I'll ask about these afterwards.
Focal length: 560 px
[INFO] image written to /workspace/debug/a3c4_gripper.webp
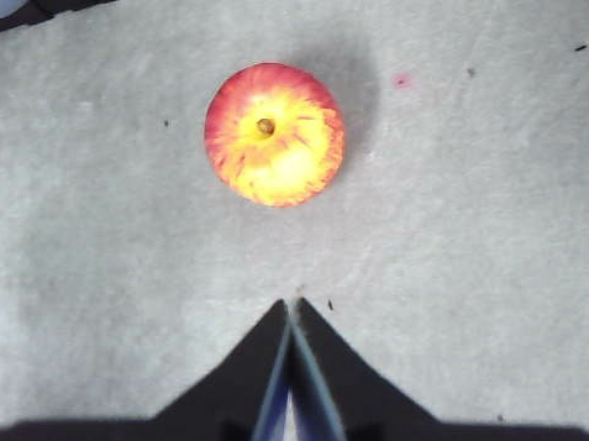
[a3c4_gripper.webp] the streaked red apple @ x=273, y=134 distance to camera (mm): 275
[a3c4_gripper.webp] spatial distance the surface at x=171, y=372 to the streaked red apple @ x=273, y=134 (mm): 181
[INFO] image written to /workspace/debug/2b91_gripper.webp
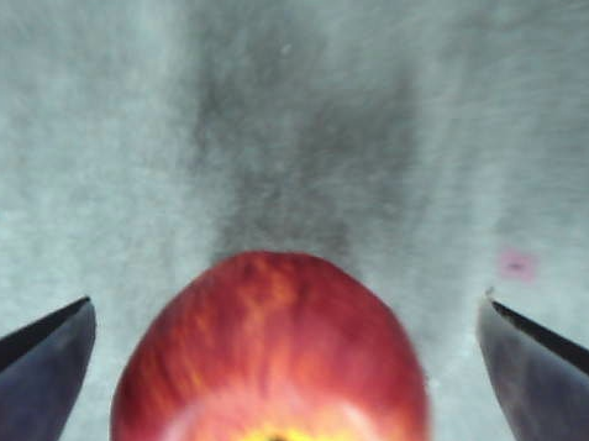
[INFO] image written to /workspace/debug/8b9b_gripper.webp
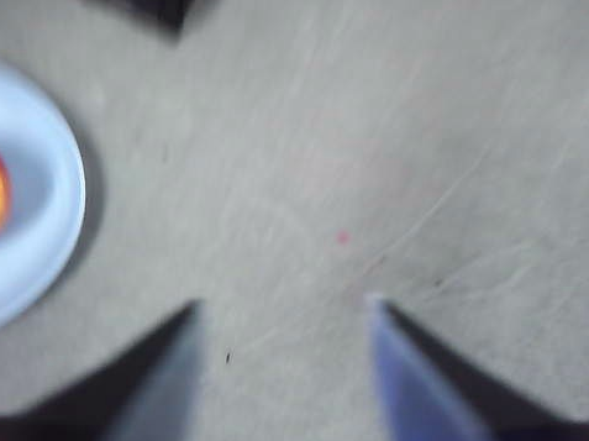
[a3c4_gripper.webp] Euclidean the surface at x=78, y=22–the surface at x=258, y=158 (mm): 228
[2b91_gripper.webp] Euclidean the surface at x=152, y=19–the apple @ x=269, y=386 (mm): 109
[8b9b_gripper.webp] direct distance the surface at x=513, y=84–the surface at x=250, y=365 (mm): 370
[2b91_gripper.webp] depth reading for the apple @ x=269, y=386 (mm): 104
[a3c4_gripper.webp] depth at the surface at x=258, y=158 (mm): 275
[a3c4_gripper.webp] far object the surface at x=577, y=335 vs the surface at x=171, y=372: surface at x=171, y=372
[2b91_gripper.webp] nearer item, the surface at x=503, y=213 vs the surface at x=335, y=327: surface at x=335, y=327
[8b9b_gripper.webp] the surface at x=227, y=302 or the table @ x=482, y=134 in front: surface at x=227, y=302
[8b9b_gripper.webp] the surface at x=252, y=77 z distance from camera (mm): 483
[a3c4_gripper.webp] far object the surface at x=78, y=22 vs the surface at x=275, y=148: surface at x=78, y=22
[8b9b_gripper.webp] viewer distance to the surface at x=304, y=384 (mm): 418
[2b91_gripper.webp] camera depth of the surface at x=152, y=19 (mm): 157
